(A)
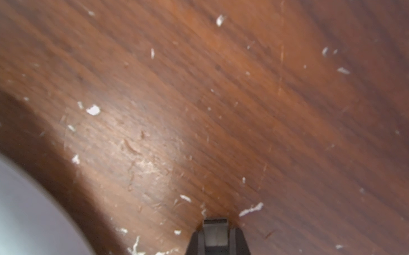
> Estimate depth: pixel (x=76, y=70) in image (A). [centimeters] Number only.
7.8
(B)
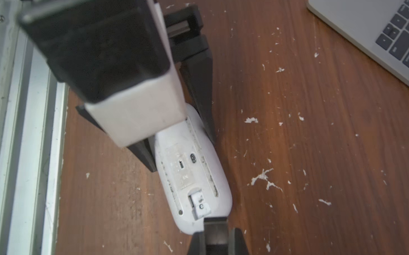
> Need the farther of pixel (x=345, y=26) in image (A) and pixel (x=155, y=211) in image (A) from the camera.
pixel (x=155, y=211) in image (A)
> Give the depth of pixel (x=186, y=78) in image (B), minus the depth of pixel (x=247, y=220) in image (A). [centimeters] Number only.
5.4
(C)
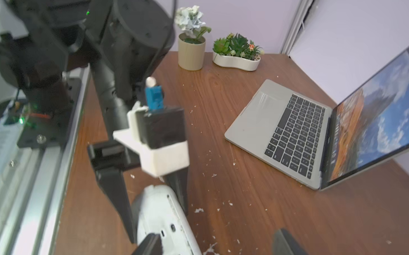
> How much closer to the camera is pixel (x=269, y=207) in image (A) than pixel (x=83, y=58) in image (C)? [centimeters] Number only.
13.6
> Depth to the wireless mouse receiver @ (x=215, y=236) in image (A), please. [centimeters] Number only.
8.7
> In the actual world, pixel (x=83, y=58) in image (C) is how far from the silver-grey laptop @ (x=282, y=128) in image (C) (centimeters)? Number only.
41.1
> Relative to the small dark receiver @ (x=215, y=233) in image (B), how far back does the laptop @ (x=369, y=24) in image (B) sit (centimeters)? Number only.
14.0
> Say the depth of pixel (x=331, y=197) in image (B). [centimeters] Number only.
18.0
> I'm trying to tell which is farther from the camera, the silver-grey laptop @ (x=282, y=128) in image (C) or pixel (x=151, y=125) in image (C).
silver-grey laptop @ (x=282, y=128) in image (C)
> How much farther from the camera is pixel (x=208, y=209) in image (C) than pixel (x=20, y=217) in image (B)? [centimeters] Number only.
11.5
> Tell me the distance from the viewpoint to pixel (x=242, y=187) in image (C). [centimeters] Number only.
33.7
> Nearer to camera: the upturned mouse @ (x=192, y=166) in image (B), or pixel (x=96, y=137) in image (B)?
upturned mouse @ (x=192, y=166) in image (B)
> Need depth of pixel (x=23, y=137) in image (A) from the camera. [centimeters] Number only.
8.6
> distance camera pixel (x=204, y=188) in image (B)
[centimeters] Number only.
15.9
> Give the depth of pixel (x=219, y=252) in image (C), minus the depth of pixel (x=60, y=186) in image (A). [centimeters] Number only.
17.1
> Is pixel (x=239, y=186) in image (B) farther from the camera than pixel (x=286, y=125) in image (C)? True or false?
false
